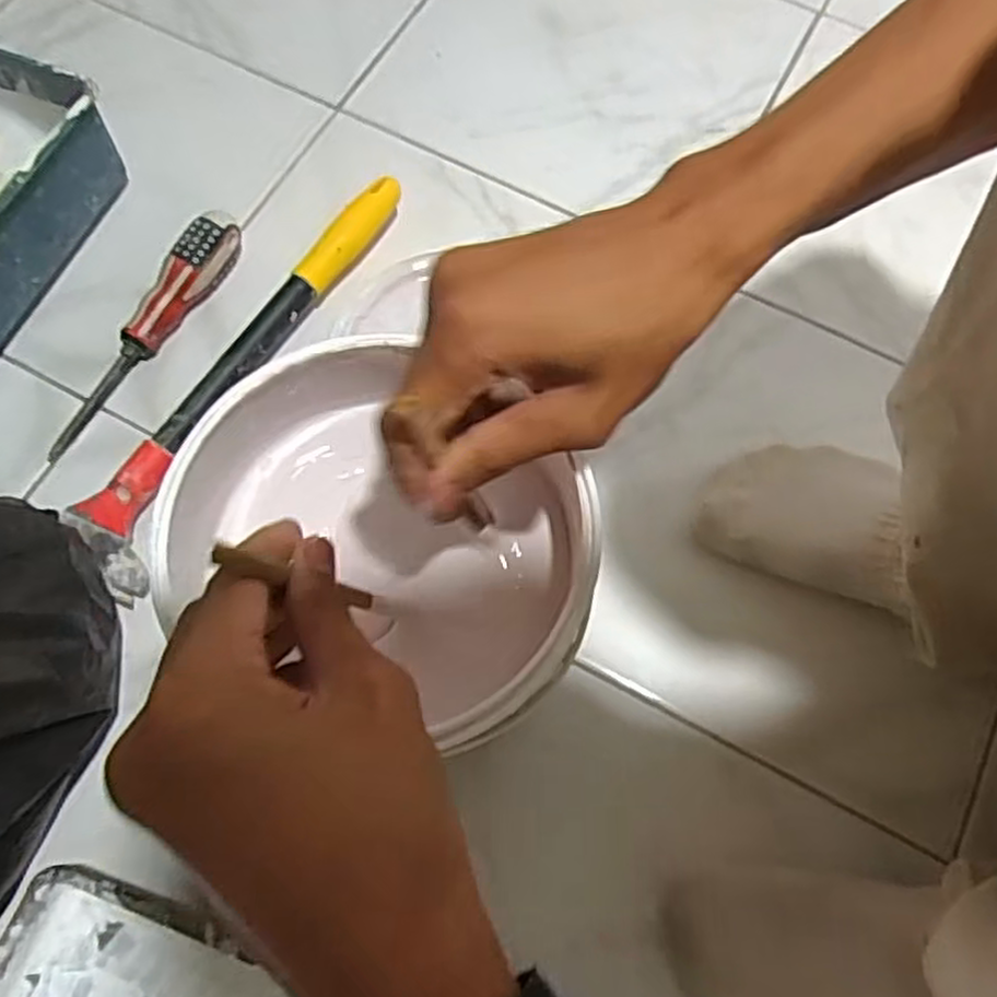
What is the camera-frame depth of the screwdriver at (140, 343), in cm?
55.0
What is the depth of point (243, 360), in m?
0.525
